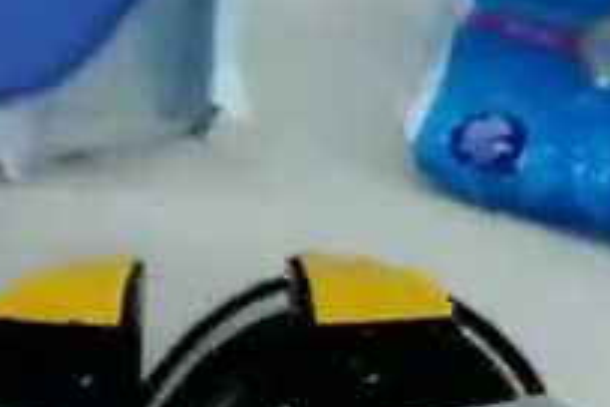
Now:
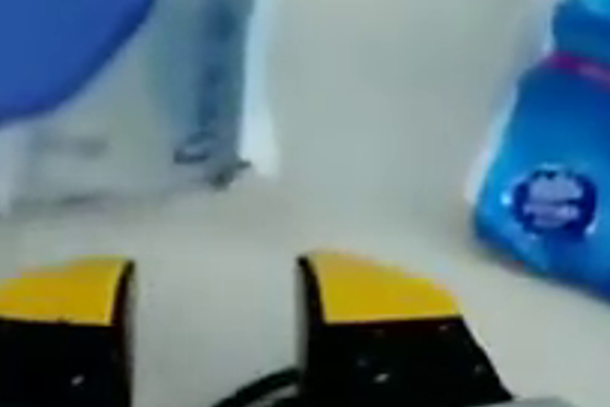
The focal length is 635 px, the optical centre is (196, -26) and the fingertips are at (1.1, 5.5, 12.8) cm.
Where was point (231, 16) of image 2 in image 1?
out of view
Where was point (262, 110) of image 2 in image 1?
[234, 73]
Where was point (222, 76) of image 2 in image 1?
[200, 48]
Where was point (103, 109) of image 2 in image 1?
[97, 82]
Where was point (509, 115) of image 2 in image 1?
[444, 67]
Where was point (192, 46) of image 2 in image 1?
[174, 25]
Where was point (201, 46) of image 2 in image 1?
[181, 25]
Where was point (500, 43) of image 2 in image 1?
[429, 4]
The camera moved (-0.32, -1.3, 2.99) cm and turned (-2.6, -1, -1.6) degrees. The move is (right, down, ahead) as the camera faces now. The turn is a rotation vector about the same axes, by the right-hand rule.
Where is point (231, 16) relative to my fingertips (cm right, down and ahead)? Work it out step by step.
In image 1: out of view, so can't triangulate
Depth by eye ≈ 16.3 cm
Right of the camera = (x − centre x) × depth / focal length = (231 − 196) × 16.3 / 635 = 0.9 cm
Down from the camera = (y − centre y) × depth / focal length = (16 − (-26)) × 16.3 / 635 = 1.1 cm
From the fingertips = (right, down, depth) − fingertips = (0.9, 1.1, 16.3) − (1.1, 5.5, 12.8) = (-0.2, -4.4, 3.5) cm
Between the fingers? no
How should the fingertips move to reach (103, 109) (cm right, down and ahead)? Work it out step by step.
In image 1: (97, 82)
Lens distortion: small
With the camera's turn undone = (97, 82) rotated by (2.6, 1, 1.6) degrees = (106, 50)
Disparity in y = 50 − 109 = -59 px
Pixels from centre = 50 − (-26) = 76 px
Depth = (focal length × move down − pixels from centre × move ahead) / disparity = (635 × (-1.3) − 76 × 2.99) / (-59) = (-825.5 − 227.24) / (-59) = -1052.74 / (-59) = 17.8 cm
Right of the camera = (x − centre x) × depth / focal length = (103 − 196) × 17.8 / 635 = -2.6 cm
Down from the camera = (y − centre y) × depth / focal length = (109 − (-26)) × 17.8 / 635 = 3.8 cm
From the fingertips = (right, down, depth) − fingertips = (-2.6, 3.8, 17.8) − (1.1, 5.5, 12.8) = (-3.7, -1.7, 5.0) cm
Between the fingers? no
